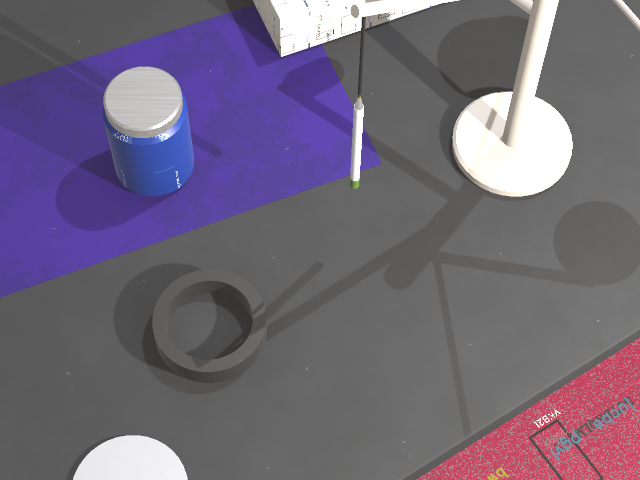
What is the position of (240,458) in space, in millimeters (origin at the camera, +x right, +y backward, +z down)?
(-67, -1162, 185)

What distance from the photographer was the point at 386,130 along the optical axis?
4.335 feet

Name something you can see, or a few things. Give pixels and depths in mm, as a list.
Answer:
- pen (356,143): 1121 mm

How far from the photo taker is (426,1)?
1006mm

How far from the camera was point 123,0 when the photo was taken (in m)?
1.40

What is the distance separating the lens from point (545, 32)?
3.744 ft

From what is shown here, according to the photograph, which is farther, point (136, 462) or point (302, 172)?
point (302, 172)

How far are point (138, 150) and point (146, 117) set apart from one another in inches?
1.34

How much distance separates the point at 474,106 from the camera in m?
1.32

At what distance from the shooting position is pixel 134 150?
1.21 m

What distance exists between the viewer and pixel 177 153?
1.23m

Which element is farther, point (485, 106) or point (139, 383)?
point (485, 106)

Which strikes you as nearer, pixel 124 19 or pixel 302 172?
pixel 302 172

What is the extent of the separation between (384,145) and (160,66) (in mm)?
237

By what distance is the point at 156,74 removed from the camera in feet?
3.98

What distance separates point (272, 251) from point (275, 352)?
3.97 inches

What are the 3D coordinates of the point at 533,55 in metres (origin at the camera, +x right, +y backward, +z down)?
(0.182, -1.169, -0.157)

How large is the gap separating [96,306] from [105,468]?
0.506 feet
